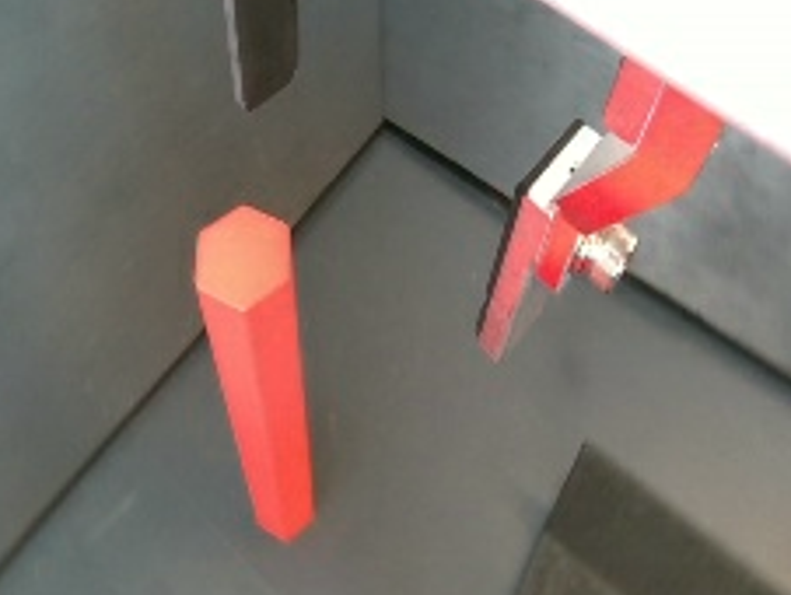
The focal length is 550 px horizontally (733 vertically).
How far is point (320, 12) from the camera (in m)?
0.382
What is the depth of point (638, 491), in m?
0.252
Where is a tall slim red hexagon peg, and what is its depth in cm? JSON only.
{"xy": [246, 285], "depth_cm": 16.7}
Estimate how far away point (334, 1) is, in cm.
39.0
